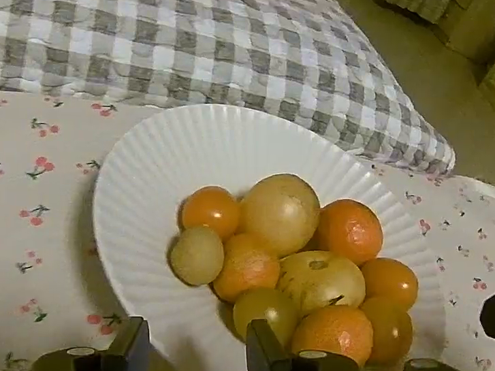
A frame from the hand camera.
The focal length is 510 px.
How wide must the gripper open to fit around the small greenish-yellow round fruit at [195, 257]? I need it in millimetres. Around 26 mm across.
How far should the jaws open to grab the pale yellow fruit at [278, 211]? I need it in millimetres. Looks like 43 mm.
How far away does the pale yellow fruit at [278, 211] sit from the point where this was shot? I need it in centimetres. It's 27.2 cm away.
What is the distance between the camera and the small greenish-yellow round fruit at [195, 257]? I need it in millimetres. Maybe 244 mm.
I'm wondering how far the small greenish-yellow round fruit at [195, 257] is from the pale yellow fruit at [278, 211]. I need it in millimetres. About 57 mm apart.
